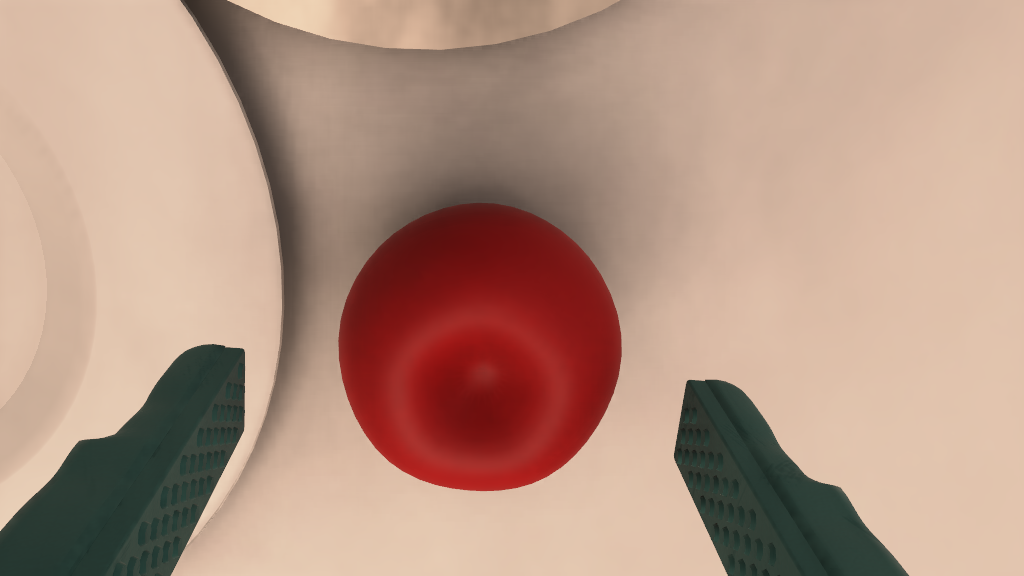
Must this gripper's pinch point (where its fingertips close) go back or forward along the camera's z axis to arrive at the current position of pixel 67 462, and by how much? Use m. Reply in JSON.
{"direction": "back", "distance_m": 0.049}

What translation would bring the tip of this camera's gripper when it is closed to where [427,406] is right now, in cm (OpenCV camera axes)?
(-0.7, 0.1, 0.1)

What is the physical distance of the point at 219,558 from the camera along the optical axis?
0.242 m

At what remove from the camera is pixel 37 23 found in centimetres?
18.7

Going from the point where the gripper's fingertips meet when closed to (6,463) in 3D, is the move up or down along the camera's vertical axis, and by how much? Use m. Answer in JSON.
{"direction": "down", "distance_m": 0.021}

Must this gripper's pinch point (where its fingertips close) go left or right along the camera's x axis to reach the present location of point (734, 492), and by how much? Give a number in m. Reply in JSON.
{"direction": "right", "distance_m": 0.042}

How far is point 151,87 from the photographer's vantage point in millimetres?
192

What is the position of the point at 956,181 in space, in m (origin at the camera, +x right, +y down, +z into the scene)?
(0.109, -0.026, 0.219)

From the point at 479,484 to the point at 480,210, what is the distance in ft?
0.178

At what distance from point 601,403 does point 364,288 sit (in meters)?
0.051

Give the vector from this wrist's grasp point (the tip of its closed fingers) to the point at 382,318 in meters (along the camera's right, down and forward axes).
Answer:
(-0.015, -0.016, -0.002)

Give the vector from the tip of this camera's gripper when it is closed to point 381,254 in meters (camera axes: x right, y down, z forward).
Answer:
(-0.017, -0.028, 0.010)

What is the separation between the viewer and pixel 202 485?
0.442 feet

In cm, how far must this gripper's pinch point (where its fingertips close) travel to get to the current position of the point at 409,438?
1.3

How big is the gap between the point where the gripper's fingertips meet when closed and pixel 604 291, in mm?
36

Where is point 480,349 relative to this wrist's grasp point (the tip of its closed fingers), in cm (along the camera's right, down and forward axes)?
(0.3, -1.0, 0.2)

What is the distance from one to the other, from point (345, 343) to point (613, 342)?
2.06 inches

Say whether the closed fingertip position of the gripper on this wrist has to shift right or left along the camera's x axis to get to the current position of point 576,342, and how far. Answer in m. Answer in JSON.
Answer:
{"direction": "right", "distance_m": 0.020}

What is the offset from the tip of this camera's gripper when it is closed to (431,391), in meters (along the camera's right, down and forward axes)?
(-0.007, -0.002, 0.001)

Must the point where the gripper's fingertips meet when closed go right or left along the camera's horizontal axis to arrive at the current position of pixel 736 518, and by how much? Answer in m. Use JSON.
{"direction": "right", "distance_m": 0.042}
